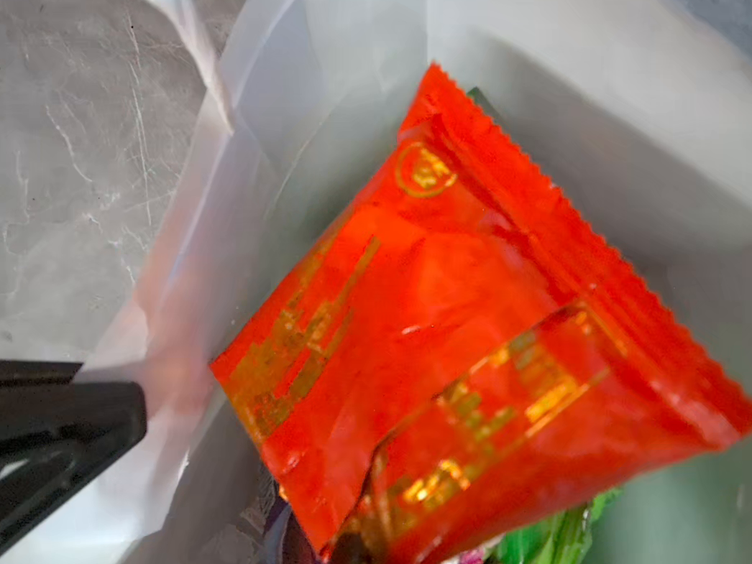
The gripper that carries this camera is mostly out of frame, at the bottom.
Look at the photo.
- Is the arm lined up on the red packet located at [461, 373], give or take 2 centimeters?
- nope
- The red packet located at [461, 373]: still ahead of the fingertips after they advance 2 centimeters in the direction they face?
- nope
